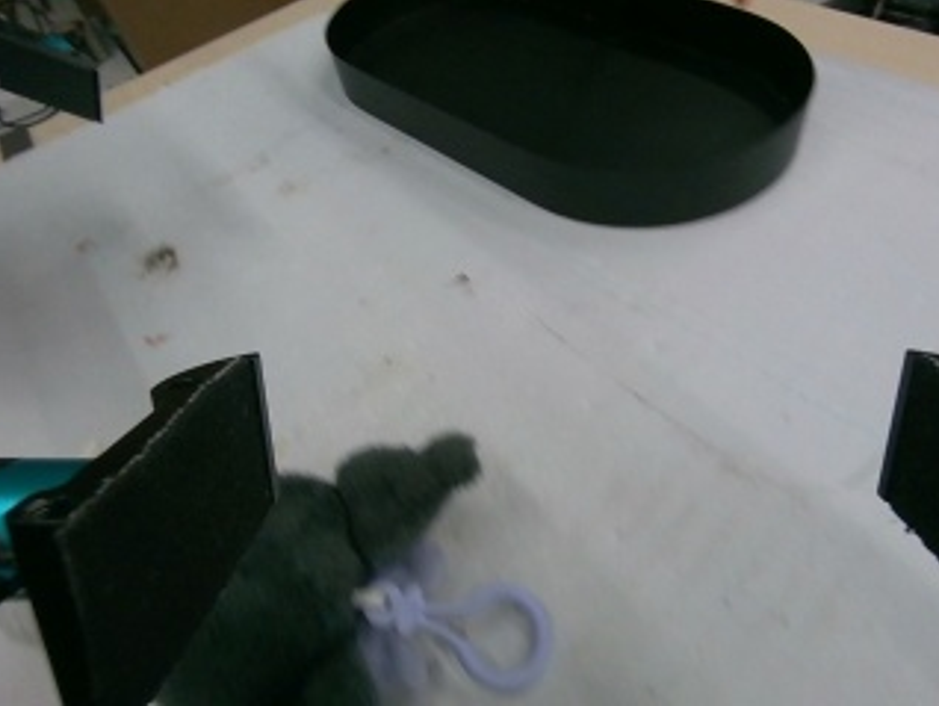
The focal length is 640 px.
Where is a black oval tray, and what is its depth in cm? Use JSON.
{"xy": [618, 104], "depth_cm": 33.8}
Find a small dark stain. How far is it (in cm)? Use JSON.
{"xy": [160, 264], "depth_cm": 31.1}
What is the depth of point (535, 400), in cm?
23.1
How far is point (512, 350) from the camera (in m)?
0.25
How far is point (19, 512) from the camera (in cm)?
5.7
